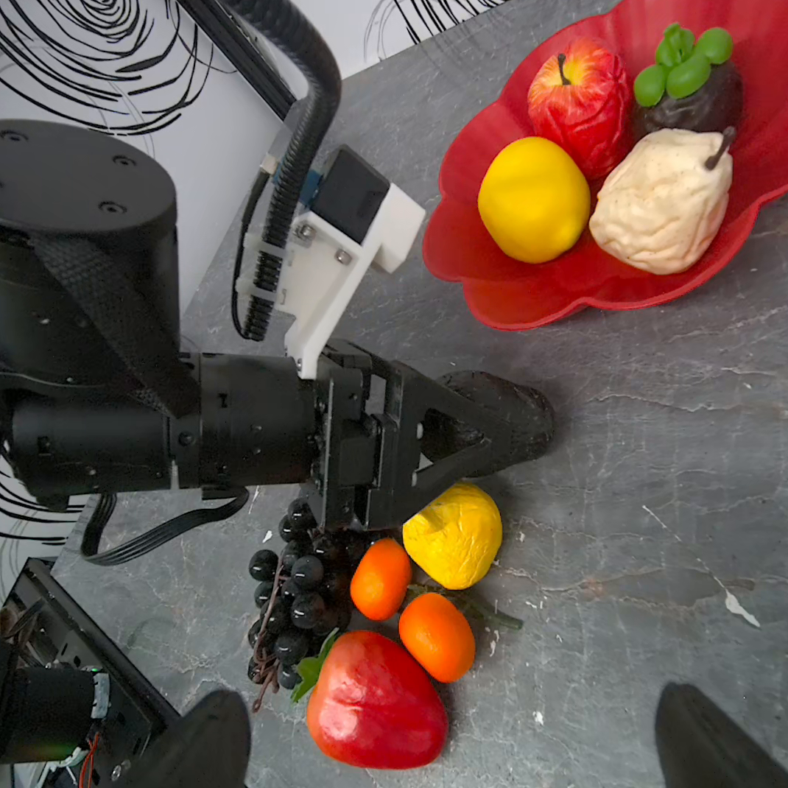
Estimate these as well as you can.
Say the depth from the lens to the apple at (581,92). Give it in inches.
12.0
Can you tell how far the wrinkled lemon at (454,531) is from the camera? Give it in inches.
10.0
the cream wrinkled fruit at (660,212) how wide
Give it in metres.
0.060
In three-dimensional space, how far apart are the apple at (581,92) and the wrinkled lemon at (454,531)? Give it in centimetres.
26.2
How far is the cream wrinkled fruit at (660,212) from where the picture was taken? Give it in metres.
0.238
